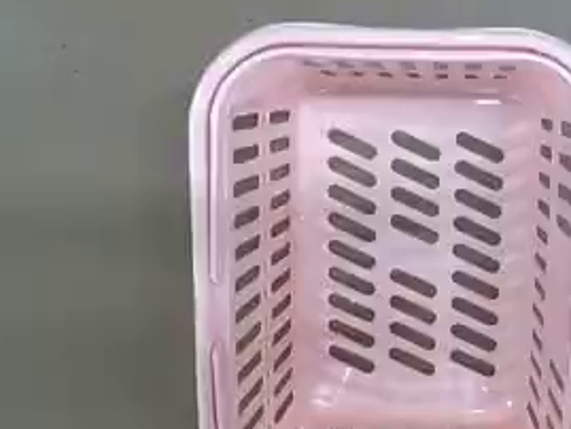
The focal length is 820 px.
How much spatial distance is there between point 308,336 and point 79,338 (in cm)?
15.9

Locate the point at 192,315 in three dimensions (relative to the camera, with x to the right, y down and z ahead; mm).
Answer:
(-61, 69, 576)

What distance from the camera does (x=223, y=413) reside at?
423 millimetres

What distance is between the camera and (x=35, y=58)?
56.9 cm

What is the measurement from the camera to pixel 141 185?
56.9cm

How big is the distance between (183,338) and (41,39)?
0.215 m

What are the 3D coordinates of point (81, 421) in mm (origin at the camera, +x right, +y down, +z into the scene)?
(-139, 145, 605)

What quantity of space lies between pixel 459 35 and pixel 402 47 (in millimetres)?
27

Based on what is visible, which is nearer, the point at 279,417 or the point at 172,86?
the point at 279,417

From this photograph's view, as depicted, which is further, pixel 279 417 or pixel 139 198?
pixel 139 198

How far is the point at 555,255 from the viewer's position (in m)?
0.438

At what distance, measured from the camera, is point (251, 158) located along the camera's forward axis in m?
0.455

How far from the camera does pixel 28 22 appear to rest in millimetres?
566

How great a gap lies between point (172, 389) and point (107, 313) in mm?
69

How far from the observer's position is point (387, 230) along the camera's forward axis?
1.769 ft

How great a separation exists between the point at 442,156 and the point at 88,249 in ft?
0.806

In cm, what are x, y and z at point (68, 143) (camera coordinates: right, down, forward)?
(-13.8, -4.6, 57.4)

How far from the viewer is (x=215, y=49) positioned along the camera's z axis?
1.788 feet

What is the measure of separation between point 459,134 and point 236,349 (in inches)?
7.86

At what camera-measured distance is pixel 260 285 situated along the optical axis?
1.550ft
